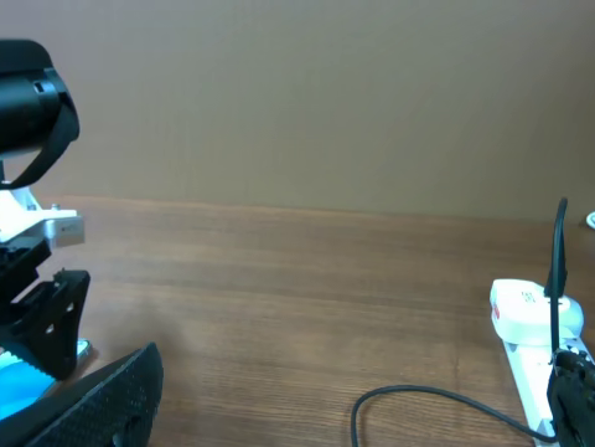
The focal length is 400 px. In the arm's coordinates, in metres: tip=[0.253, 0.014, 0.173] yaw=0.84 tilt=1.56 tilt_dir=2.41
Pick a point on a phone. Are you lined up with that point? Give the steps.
Phone: at (9, 384)
Spot straight below the gripper: below the picture
Gap right in the picture: about -0.266 m
Gap up in the picture: about 0.153 m
Picture right, in the arm's axes = (cos(yaw), sin(yaw)) = (cos(0.84), sin(0.84)) = (0.667, 0.745)
Picture up, in the arm's axes = (-sin(yaw), cos(yaw)) = (-0.745, 0.667)
Move = gap right * picture right + gap up * picture up = -0.266 * (0.667, 0.745) + 0.153 * (-0.745, 0.667) = (-0.291, -0.096) m
Target = tip + move = (0.253, 0.014) + (-0.291, -0.096) = (-0.038, -0.082) m
Distance to move = sqrt((-0.291)^2 + (-0.096)^2) = 0.306 m
Lined up (within 0.02 m)? 0.306 >= 0.02, so no
